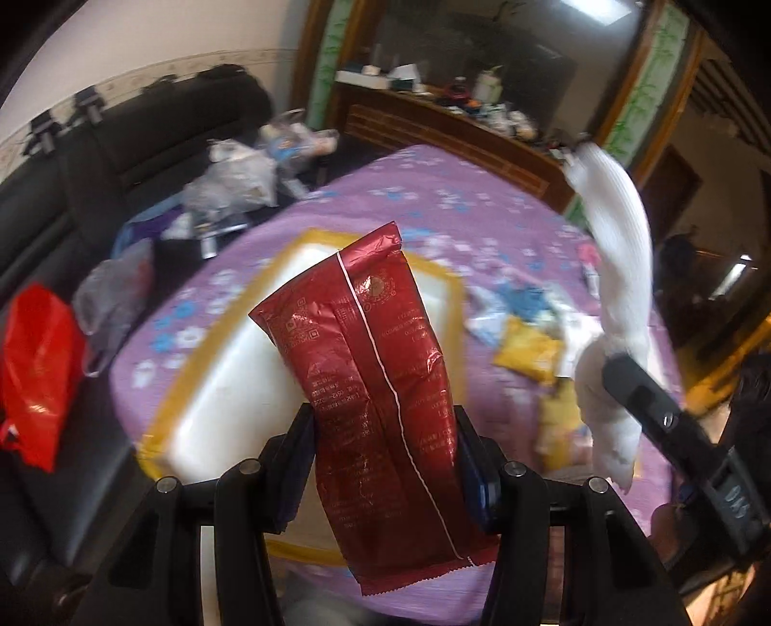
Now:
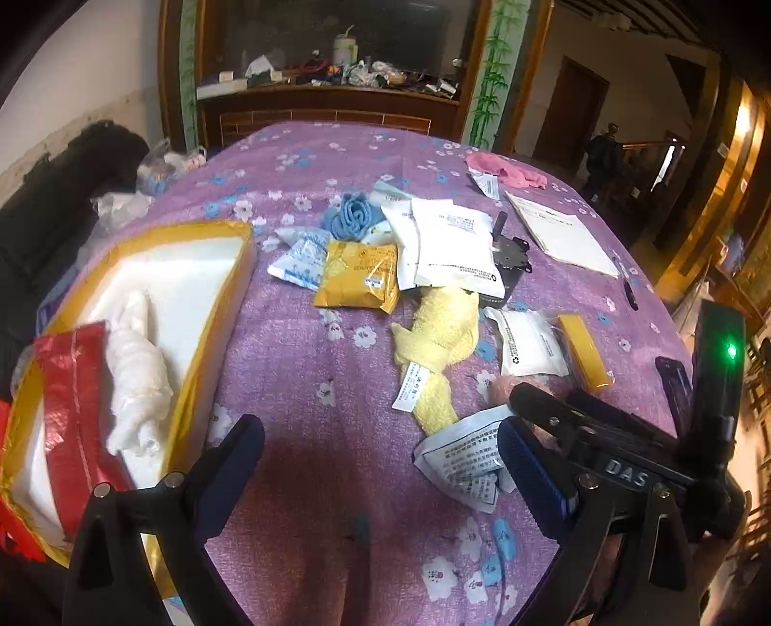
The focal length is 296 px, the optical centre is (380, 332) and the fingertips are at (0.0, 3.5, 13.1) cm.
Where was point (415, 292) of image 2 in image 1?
[561, 379]
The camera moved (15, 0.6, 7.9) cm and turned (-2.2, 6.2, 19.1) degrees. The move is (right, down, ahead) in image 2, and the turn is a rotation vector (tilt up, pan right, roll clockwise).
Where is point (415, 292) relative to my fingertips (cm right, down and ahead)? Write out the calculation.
In image 1: (561, 379)
Lens distortion: too large to triangulate
Depth by eye ≈ 24.5 cm
Right of the camera = (x - centre x) × depth / focal length = (415 - 380) × 24.5 / 296 = 2.9 cm
Down from the camera = (y - centre y) × depth / focal length = (292 - 332) × 24.5 / 296 = -3.3 cm
Offset = (right, down, depth) - fingertips = (2.9, -3.3, 24.5) - (0.0, 3.5, 13.1) = (2.9, -6.8, 11.4) cm
Is that point where the fingertips would close? no
